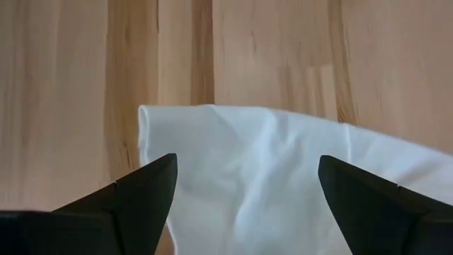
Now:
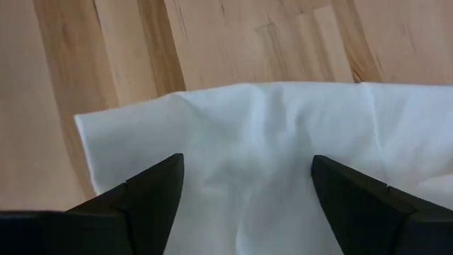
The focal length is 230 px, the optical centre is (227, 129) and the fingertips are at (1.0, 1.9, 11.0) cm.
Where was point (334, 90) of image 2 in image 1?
[324, 125]
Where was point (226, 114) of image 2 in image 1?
[244, 126]
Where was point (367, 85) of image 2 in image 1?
[346, 126]
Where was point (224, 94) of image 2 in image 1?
[245, 112]
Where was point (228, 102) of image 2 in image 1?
[248, 118]
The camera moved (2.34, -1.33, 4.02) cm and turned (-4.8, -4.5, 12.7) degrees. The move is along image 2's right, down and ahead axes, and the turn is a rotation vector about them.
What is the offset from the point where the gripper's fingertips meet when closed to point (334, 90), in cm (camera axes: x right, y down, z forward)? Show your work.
Match in image 1: (324, 125)
Lens distortion: small, but the shift is too small to rely on once the turn is undone
Depth ≈ 12.0 cm
Right of the camera = (x − centre x) × depth / focal length = (334 − 227) × 12.0 / 230 = 5.6 cm
Down from the camera = (y − centre y) × depth / focal length = (90 − 129) × 12.0 / 230 = -2.0 cm
From the fingertips = (right, down, depth) − fingertips = (5.6, -2.0, 12.0) − (1.0, 1.9, 11.0) = (4.6, -3.9, 1.0) cm
Between the fingers? no
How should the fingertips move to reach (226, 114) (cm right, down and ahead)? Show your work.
Match in image 1: (244, 126)
Lens distortion: small
Corrected for the turn = (244, 126) rotated by (4.8, 4.5, -12.7) degrees = (259, 101)
Disparity in x = 259 − 226 = 33 px
Pixels from centre = 259 − 227 = 32 px
Depth = (focal length × move right − pixels from centre × move ahead) / disparity = (230 × 2.34 − 32 × 4.02) / 33 = (538.2 − 128.64) / 33 = 409.56 / 33 = 12.4 cm
Right of the camera = (x − centre x) × depth / focal length = (226 − 227) × 12.4 / 230 = -0.1 cm
Down from the camera = (y − centre y) × depth / focal length = (114 − 129) × 12.4 / 230 = -0.8 cm
From the fingertips = (right, down, depth) − fingertips = (-0.1, -0.8, 12.4) − (1.0, 1.9, 11.0) = (-1.1, -2.7, 1.4) cm
Between the fingers? no
